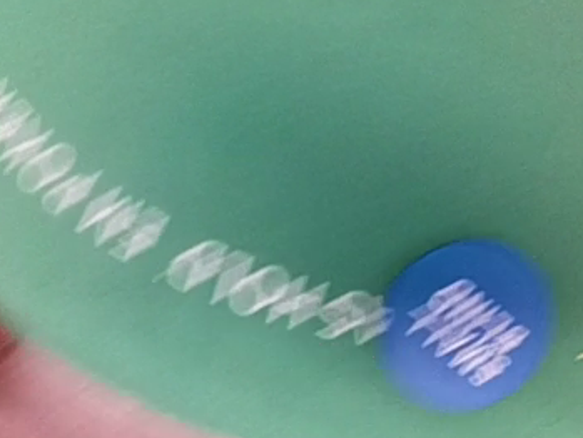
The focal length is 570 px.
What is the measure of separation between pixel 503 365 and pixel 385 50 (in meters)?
0.094

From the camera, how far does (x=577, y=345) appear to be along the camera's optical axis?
151 millimetres

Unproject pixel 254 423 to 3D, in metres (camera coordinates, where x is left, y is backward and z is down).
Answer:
(0.012, -0.159, 0.060)

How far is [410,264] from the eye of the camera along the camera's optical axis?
0.494ft

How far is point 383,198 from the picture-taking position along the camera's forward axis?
0.151 metres

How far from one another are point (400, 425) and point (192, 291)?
0.072 metres

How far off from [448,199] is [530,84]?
0.132 ft

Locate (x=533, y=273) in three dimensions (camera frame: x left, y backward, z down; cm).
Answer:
(-6.8, -14.8, 1.5)

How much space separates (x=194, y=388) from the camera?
0.159 m

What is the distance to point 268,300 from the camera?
0.155 meters

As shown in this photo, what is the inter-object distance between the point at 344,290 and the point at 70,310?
3.19 inches

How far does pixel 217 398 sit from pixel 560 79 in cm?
13.5

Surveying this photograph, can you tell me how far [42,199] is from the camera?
6.14 inches

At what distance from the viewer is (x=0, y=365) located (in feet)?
0.543

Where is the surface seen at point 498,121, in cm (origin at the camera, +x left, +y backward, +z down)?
(-5.6, -14.6, -2.7)

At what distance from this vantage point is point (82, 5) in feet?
0.490

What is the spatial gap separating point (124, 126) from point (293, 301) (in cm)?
6.8

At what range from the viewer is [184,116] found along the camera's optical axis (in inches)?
5.95
